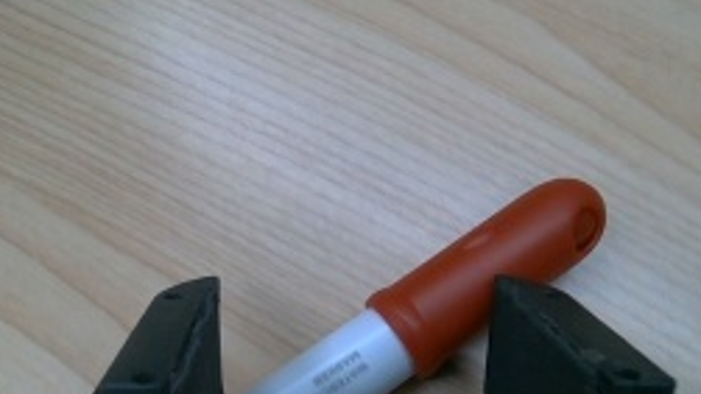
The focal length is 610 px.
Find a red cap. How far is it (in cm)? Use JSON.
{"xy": [532, 241], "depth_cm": 9.4}
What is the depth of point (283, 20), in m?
0.145
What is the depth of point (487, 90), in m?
0.135
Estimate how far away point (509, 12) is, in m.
0.142
